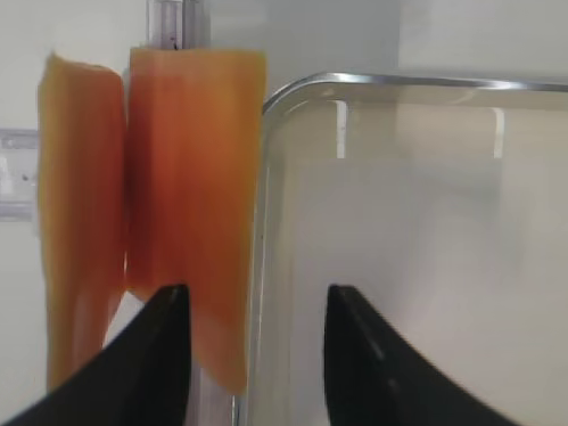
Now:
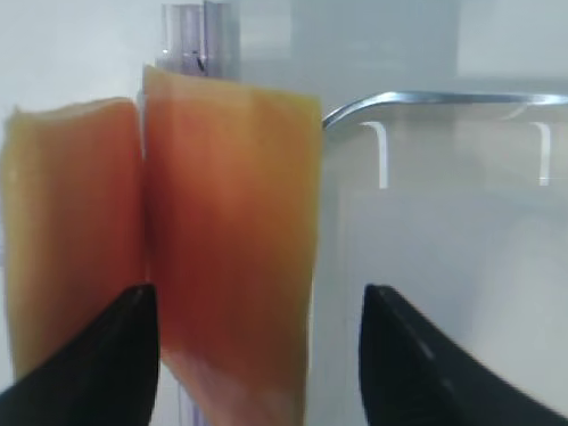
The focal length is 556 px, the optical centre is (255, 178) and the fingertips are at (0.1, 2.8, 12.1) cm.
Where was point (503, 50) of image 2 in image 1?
[439, 48]
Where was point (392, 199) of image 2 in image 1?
[337, 168]
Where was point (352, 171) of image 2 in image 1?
[301, 143]
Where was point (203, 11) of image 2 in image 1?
[181, 6]
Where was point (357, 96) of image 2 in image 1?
[306, 75]
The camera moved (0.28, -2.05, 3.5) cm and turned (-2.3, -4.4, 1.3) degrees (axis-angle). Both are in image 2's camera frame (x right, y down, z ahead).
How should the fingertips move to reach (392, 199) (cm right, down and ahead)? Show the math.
Match in image 1: (337, 168)
Lens distortion: small
Corrected for the turn = (337, 168) rotated by (2.3, 4.4, -1.3) degrees = (381, 143)
Parallax in y = 143 - 199 = -56 px
Pixels from centre = 143 - 178 = -35 px
Depth = (focal length * move down - pixels from centre * move ahead) / parallax = (556 * (-2.05) - (-35) * 3.5) / (-56) = (-1139.8 - (-122.5)) / (-56) = -1017.3 / (-56) = 18.2 cm
Right of the camera = (x - centre x) * depth / focal length = (392 - 255) * 18.2 / 556 = 4.5 cm
Down from the camera = (y - centre y) * depth / focal length = (199 - 178) * 18.2 / 556 = 0.7 cm
From the fingertips = (right, down, depth) - fingertips = (4.5, 0.7, 18.2) - (0.1, 2.8, 12.1) = (4.4, -2.1, 6.1) cm
Between the fingers? no
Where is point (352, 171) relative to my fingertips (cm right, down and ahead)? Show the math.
Match in image 1: (301, 143)
Lens distortion: small
Corrected for the turn = (301, 143) rotated by (2.3, 4.4, -1.3) degrees = (344, 119)
Parallax in y = 119 - 171 = -52 px
Pixels from centre = 119 - 178 = -59 px
Depth = (focal length * move down - pixels from centre * move ahead) / parallax = (556 * (-2.05) - (-59) * 3.5) / (-52) = (-1139.8 - (-206.5)) / (-52) = -933.3 / (-52) = 17.9 cm
Right of the camera = (x - centre x) * depth / focal length = (352 - 255) * 17.9 / 556 = 3.1 cm
Down from the camera = (y - centre y) * depth / focal length = (171 - 178) * 17.9 / 556 = -0.2 cm
From the fingertips = (right, down, depth) - fingertips = (3.1, -0.2, 17.9) - (0.1, 2.8, 12.1) = (3.0, -3.0, 5.8) cm
Between the fingers? no
